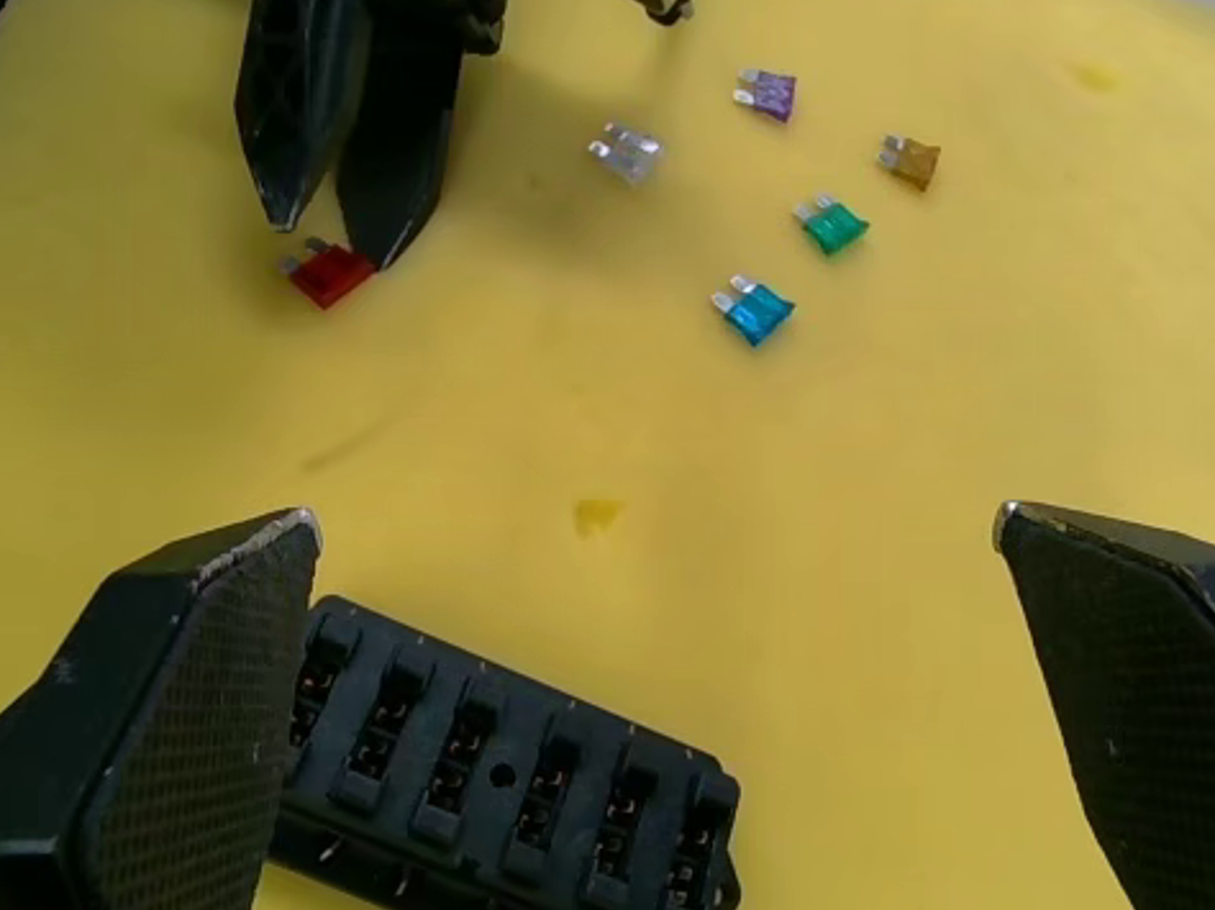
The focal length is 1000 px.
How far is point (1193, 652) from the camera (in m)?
0.071
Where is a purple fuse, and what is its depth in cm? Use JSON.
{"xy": [767, 93], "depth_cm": 31.8}
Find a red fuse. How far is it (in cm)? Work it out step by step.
Pixel: (334, 267)
Opposite edges: (300, 292), (346, 251)
Span in pixels = √((346 − 300)² + (292 − 251)²) = 62 px
Real span ≈ 1.6 cm
Depth = focal length × real span ÷ span in pixels = 1000 × 1.6 ÷ 62 = 25.8 cm
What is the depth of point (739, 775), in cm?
21.2
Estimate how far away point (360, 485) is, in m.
0.224
